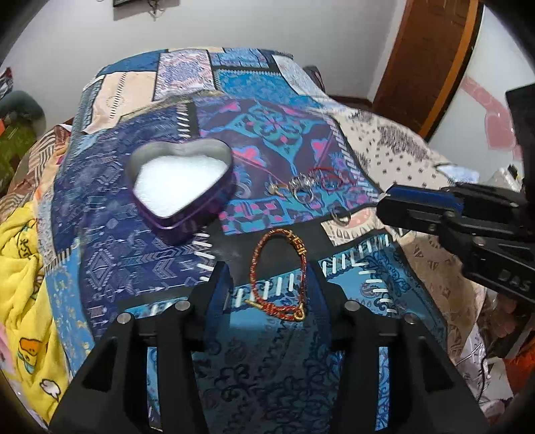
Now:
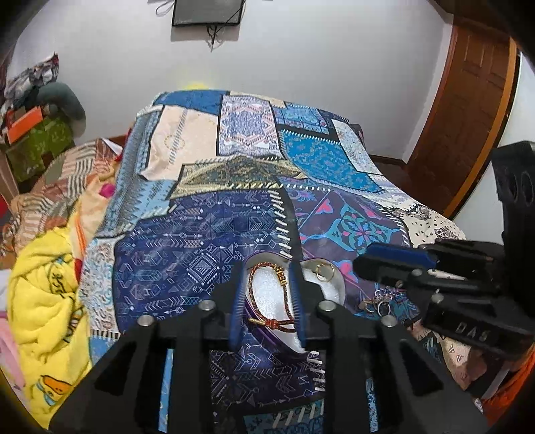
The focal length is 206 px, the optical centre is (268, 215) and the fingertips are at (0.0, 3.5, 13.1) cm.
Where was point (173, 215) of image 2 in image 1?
[96, 143]
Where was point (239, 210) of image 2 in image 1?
[147, 123]
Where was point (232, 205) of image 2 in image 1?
[142, 121]
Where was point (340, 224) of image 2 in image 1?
[246, 117]
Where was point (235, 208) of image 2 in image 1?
[144, 123]
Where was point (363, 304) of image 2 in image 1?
[274, 188]
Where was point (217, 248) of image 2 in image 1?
[123, 155]
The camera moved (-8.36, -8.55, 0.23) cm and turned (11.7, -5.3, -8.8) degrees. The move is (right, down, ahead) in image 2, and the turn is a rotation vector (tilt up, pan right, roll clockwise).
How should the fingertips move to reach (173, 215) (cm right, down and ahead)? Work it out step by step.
In image 1: (96, 143)
Lens distortion: too large to triangulate
Estimated depth ≈ 22.4 cm
Right of the camera ≈ -11.1 cm
Down from the camera ≈ 0.0 cm
Offset = (right, down, depth) - fingertips = (-11.1, 0.0, 22.4) - (0.0, 3.5, 13.1) = (-11.1, -3.5, 9.3) cm
Would the fingertips close on that exact spot? no
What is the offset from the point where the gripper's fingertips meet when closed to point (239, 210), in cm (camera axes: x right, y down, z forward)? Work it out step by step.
In image 1: (147, 123)
Lens distortion: too large to triangulate
Estimated depth ≈ 24.1 cm
Right of the camera = (x - centre x) × depth / focal length = (239 - 268) × 24.1 / 206 = -3.4 cm
Down from the camera = (y - centre y) × depth / focal length = (210 - 215) × 24.1 / 206 = -0.6 cm
Offset = (right, down, depth) - fingertips = (-3.4, -0.6, 24.1) - (0.0, 3.5, 13.1) = (-3.4, -4.1, 11.0) cm
Would the fingertips close on that exact spot? no
